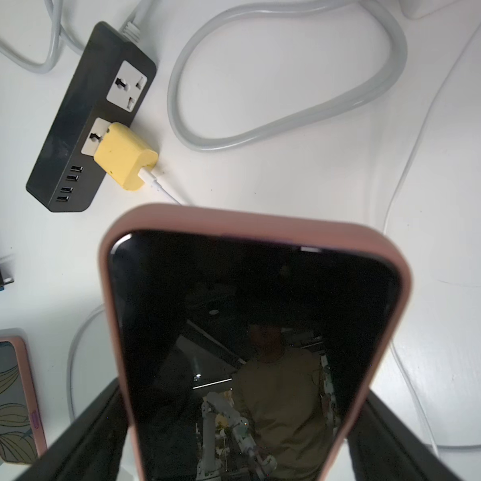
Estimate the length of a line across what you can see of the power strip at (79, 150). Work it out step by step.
True span ≈ 15.7 cm
Edge pixels: (52, 211), (129, 41)
Span in the image = √((129 − 52)² + (211 − 41)²) = 187 px
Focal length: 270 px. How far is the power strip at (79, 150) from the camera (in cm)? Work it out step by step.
Distance from the camera = focal length × true span ÷ span in the image = 270 × 15.7 ÷ 187 = 22.7 cm
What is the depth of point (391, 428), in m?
0.069
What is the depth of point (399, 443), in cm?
6.5
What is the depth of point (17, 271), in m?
0.330
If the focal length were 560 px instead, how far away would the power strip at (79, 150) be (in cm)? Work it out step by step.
Distance from the camera = focal length × true span ÷ span in the image = 560 × 15.7 ÷ 187 = 47.0 cm
